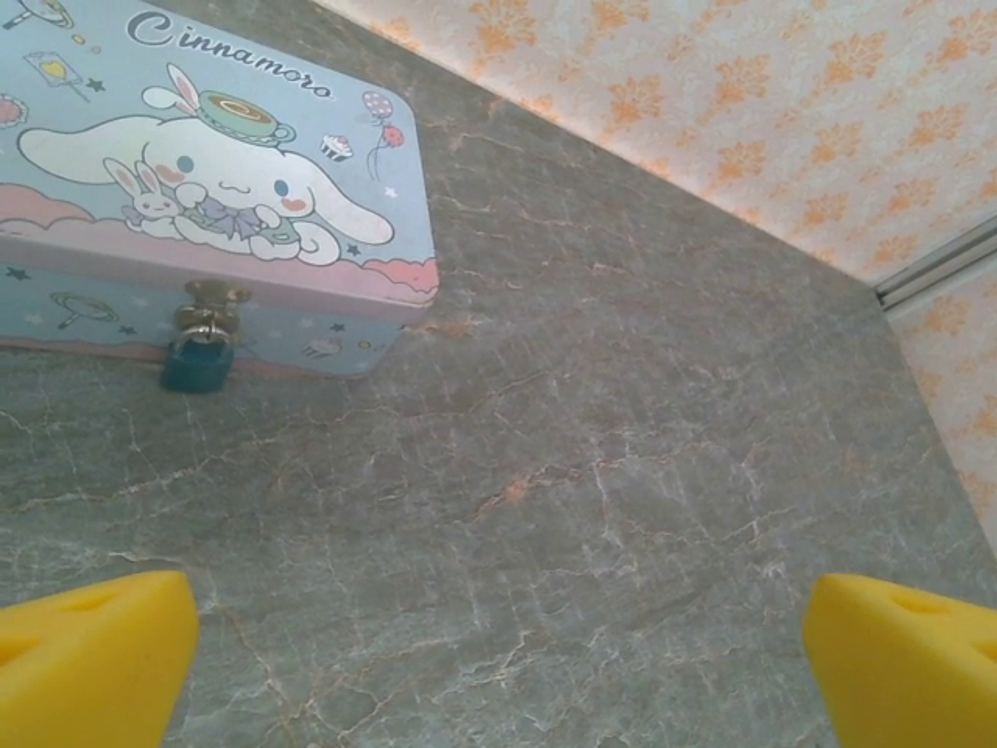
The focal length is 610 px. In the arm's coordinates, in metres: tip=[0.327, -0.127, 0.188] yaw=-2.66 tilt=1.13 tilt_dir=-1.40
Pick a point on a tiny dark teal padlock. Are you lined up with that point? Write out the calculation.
Tiny dark teal padlock: pixel (203, 354)
Spot straight below the gripper: (236, 701)
Error right in the image ≈ -0.045 m
Error up in the image ≈ 0.118 m
Image right, in the arm's axes = (cos(yaw), sin(yaw)) = (cos(-2.66), sin(-2.66)) = (-0.886, -0.463)
Image up, in the arm's axes = (-sin(yaw), cos(yaw)) = (0.463, -0.886)
Move = error right × image right + error up × image up = -0.045 × (-0.886, -0.463) + 0.118 × (0.463, -0.886) = (0.095, -0.084) m
Goal = tip + move = (0.327, -0.127) + (0.095, -0.084) = (0.422, -0.211) m
Length of the move = √(0.095² + (-0.084)²) = 0.127 m
Lined up (within 0.02 m)? 0.127 ≥ 0.02, so no
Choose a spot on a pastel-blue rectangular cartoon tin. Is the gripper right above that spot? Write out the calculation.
Pastel-blue rectangular cartoon tin: pixel (178, 155)
Spot straight below the gripper: (236, 701)
Error right in the image ≈ -0.076 m
Error up in the image ≈ 0.168 m
Image right, in the arm's axes = (cos(yaw), sin(yaw)) = (cos(-2.66), sin(-2.66)) = (-0.886, -0.463)
Image up, in the arm's axes = (-sin(yaw), cos(yaw)) = (0.463, -0.886)
Move = error right × image right + error up × image up = -0.076 × (-0.886, -0.463) + 0.168 × (0.463, -0.886) = (0.145, -0.114) m
Goal = tip + move = (0.327, -0.127) + (0.145, -0.114) = (0.472, -0.241) m
Length of the move = √(0.145² + (-0.114)²) = 0.184 m
Lined up (within 0.02 m)? 0.184 ≥ 0.02, so no
